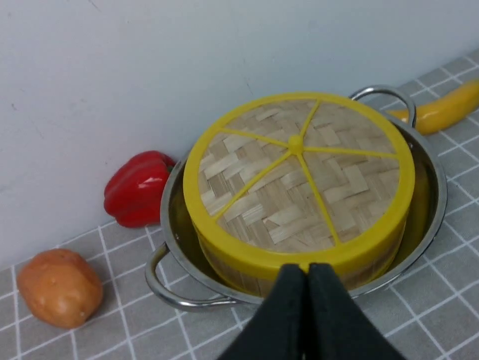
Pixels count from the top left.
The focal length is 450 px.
Starting from the middle of the photo, should the arm slide left or right to avoid the banana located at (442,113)?
left
Working left-to-right across the frame, which of the potato and the banana gets handled last, the banana or the potato?
the banana
Treated as a south-up map, would the potato lie to the south of the banana?
no
